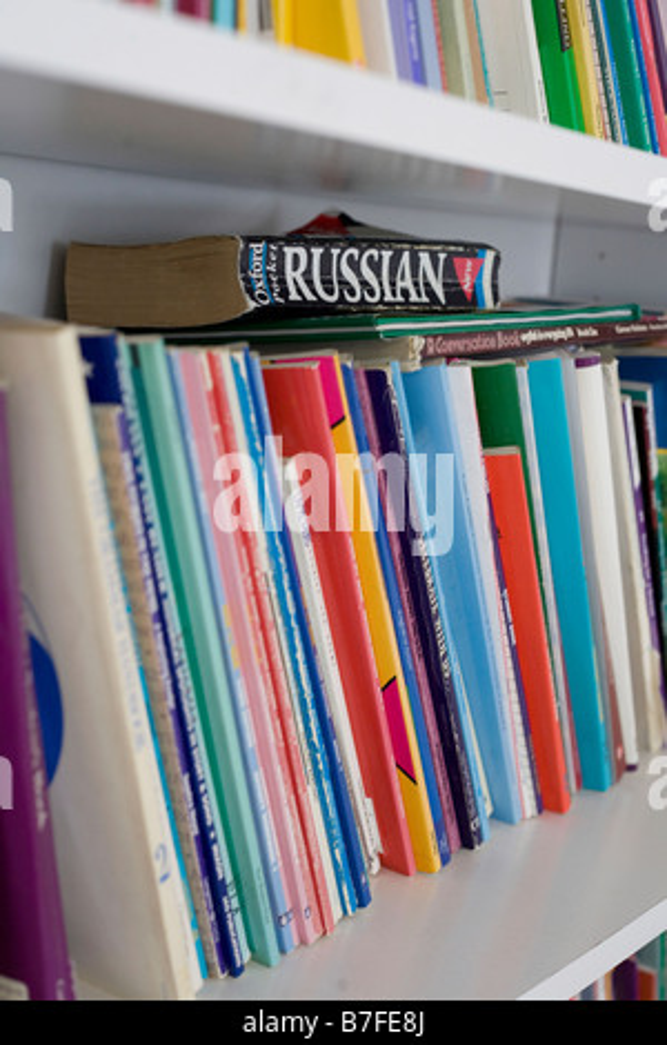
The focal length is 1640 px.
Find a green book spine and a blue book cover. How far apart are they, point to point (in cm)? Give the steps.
Green book spine: pixel (201, 639), depth ≈ 72.8 cm
Blue book cover: pixel (147, 697), depth ≈ 71.7 cm
Gap across the image ≈ 3.3 cm
Depth gap = 72.8 − 71.7 = 1.1 cm
Straight-line distance = √(gap across the image² + depth gap²) = √(3.3² + 1.1²) = 3.5 cm
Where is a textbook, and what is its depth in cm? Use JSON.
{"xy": [341, 592], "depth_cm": 81.0}
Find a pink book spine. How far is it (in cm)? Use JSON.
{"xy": [259, 677], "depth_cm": 75.1}
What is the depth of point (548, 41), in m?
0.921
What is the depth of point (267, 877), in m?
0.755
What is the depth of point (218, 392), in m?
0.732
